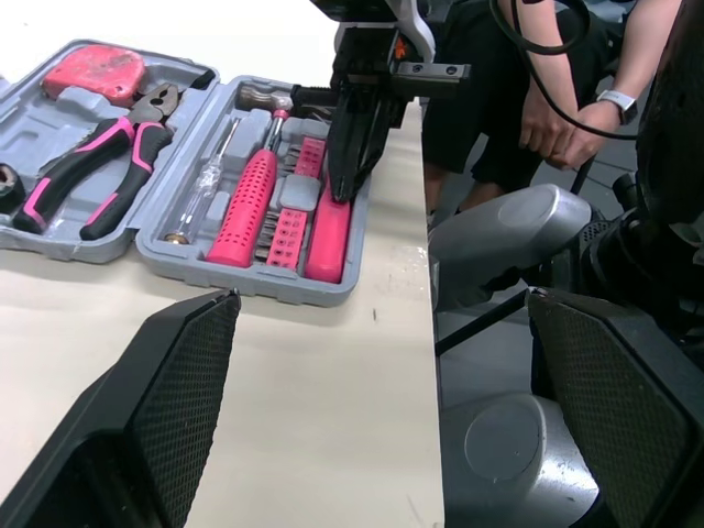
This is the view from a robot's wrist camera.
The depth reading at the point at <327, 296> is 226 millimeters.
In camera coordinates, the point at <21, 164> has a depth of 254 millimeters.
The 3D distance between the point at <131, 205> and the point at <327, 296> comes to 127 millimeters.
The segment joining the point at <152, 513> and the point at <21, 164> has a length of 270 millimeters.
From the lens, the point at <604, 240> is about 309 millimeters away.
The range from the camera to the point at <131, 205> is 248 millimeters.
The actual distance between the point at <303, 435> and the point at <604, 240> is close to 255 millimeters.
